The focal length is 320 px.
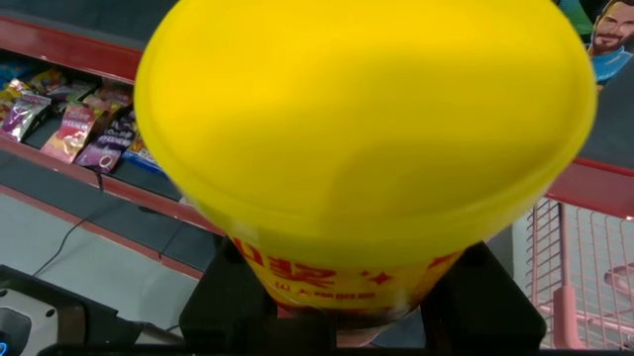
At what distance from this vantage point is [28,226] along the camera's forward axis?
1.268 meters

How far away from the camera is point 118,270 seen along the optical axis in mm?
1173

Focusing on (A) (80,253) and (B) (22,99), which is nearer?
(B) (22,99)

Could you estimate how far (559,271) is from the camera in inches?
16.79

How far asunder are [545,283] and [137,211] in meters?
1.213

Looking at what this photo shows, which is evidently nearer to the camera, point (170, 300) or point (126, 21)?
point (126, 21)

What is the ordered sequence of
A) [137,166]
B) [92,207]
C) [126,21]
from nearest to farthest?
[126,21] → [137,166] → [92,207]

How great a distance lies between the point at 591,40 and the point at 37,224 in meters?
1.665

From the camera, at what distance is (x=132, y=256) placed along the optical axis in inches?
46.76

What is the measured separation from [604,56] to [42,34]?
551 mm

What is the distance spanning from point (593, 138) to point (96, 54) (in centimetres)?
49.5

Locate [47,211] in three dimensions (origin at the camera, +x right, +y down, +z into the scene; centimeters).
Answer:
(-103.3, 12.0, 126.5)

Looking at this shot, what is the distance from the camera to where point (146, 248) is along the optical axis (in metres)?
1.129

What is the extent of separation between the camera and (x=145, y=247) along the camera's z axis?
3.703 feet

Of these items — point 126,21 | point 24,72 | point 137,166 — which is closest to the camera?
point 126,21

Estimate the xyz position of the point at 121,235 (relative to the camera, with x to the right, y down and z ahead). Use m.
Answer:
(-0.676, 0.197, 1.149)

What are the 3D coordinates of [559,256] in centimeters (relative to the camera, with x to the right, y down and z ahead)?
(33.3, 10.3, 43.3)

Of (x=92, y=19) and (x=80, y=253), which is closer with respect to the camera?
(x=92, y=19)

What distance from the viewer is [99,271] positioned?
3.866 feet

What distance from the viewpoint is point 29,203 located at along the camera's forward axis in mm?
1288

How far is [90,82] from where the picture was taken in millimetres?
983

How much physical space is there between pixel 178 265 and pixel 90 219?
1.297 feet

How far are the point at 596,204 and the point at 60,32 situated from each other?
1.878 feet
